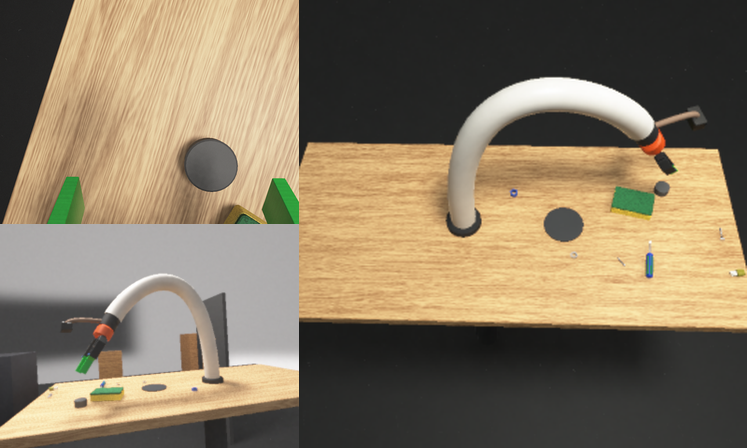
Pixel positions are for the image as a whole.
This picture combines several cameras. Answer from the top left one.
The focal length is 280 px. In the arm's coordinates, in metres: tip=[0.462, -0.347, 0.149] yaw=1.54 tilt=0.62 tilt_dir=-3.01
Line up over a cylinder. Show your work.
Cylinder: at (210, 164)
Where the gripper would land if it went straight down: (178, 160)
Offset right in the picture ~ 0.024 m
Offset up in the picture ~ 0.000 m
Picture right, in the arm's axes = (cos(yaw), sin(yaw)) = (cos(1.54), sin(1.54)) = (0.031, 1.000)
Picture up, in the arm's axes = (-sin(yaw), cos(yaw)) = (-1.000, 0.031)
Move = offset right * picture right + offset up * picture up = 0.024 * (0.031, 1.000) + 0.000 * (-1.000, 0.031) = (0.001, 0.024) m
New position = tip + move = (0.462, -0.347) + (0.001, 0.024) = (0.463, -0.323) m
Length of the move = sqrt(0.001**2 + 0.024**2) = 0.024 m
Lined up to begin with (within 0.02 m)? 0.024 >= 0.02, so no
